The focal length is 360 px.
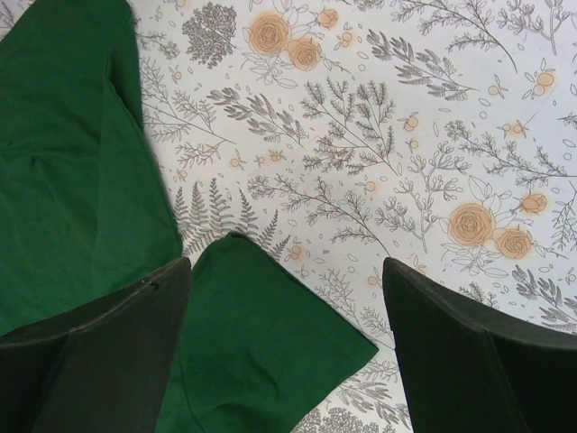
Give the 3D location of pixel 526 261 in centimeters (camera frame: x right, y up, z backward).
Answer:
(21.4, -3.7, -31.5)

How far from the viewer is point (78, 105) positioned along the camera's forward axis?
1.217ft

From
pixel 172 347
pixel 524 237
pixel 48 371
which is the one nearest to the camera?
pixel 48 371

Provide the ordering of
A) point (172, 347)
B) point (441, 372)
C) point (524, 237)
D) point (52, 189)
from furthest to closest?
point (52, 189) → point (524, 237) → point (172, 347) → point (441, 372)

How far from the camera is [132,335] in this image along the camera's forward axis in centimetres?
9.5

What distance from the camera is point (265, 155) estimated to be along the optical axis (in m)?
0.348

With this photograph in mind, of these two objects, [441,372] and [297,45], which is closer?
[441,372]

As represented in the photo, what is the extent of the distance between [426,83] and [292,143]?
134mm

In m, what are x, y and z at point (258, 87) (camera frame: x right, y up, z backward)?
(-0.030, 0.130, -0.345)

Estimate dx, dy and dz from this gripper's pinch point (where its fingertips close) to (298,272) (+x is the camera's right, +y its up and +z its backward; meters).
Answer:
(0.011, -0.032, -0.201)

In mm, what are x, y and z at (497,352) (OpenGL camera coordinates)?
(40, -25, -67)

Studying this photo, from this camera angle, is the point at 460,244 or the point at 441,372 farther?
the point at 460,244

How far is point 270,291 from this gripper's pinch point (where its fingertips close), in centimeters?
20.9

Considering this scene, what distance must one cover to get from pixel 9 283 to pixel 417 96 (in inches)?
19.07

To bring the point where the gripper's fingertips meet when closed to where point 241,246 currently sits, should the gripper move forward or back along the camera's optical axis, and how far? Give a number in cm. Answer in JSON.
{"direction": "forward", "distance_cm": 20.2}

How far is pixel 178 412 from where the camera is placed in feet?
1.049

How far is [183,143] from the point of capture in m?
0.362

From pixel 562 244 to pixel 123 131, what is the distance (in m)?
0.423

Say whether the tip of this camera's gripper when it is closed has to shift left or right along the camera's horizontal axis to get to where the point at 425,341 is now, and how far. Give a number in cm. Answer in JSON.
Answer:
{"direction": "right", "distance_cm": 4.1}

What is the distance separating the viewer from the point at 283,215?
349 millimetres

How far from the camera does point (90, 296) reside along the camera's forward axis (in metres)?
0.384

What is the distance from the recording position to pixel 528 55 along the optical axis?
0.999 ft

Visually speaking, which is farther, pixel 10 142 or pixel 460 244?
pixel 10 142

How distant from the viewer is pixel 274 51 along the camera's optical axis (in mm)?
341

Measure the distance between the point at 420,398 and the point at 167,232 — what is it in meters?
0.301

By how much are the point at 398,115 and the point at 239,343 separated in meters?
0.269

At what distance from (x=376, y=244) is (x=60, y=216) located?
1.106ft
